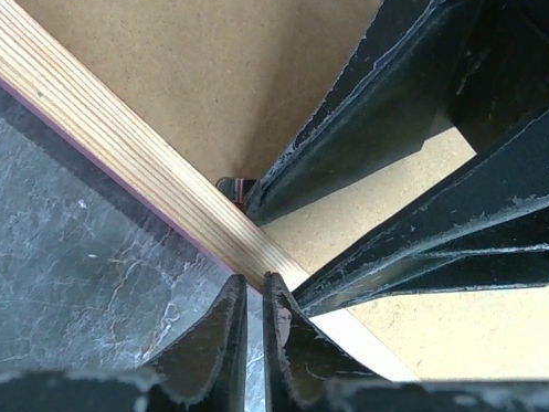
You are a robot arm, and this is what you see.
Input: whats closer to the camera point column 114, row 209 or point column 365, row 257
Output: point column 365, row 257
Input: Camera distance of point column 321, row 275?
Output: approximately 4.9 inches
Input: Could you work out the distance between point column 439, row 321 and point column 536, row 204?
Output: approximately 5.4 inches
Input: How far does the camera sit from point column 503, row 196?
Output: approximately 3.8 inches
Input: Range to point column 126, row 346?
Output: approximately 5.9 inches
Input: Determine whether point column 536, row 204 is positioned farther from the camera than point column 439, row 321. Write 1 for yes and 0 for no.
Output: 0
